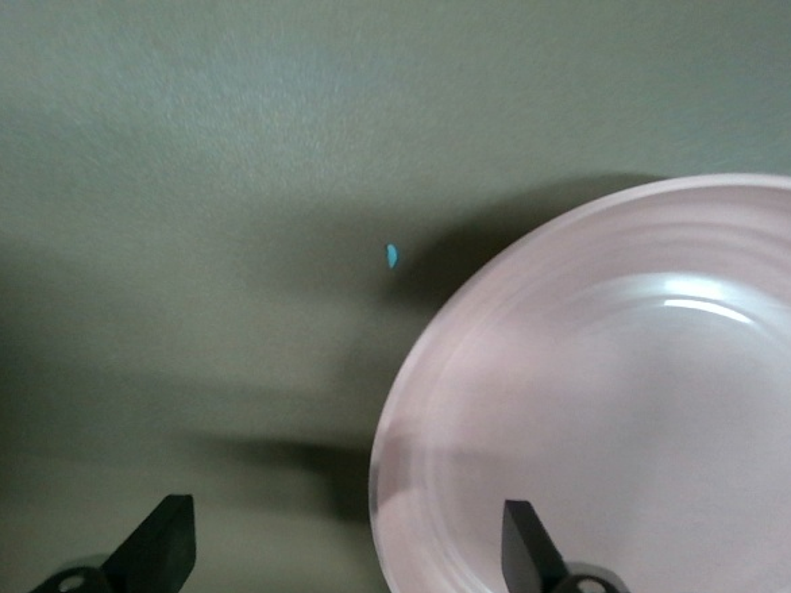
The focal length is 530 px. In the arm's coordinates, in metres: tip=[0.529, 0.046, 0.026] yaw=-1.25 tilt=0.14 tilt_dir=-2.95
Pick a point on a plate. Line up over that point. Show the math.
Plate: pixel (613, 378)
Going straight down, the gripper lands at: (356, 475)
Offset right in the image ≈ 0.091 m
Offset up in the image ≈ 0.038 m
Image right, in the arm's axes = (cos(yaw), sin(yaw)) = (cos(-1.25), sin(-1.25)) = (0.315, -0.949)
Image up, in the arm's axes = (-sin(yaw), cos(yaw)) = (0.949, 0.315)
Move = offset right × image right + offset up × image up = 0.091 × (0.315, -0.949) + 0.038 × (0.949, 0.315) = (0.065, -0.074) m
Target = tip + move = (0.529, 0.046) + (0.065, -0.074) = (0.594, -0.028) m
Distance to move = √(0.065² + (-0.074)²) = 0.098 m
Lined up already (within 0.02 m)? 0.098 ≥ 0.02, so no
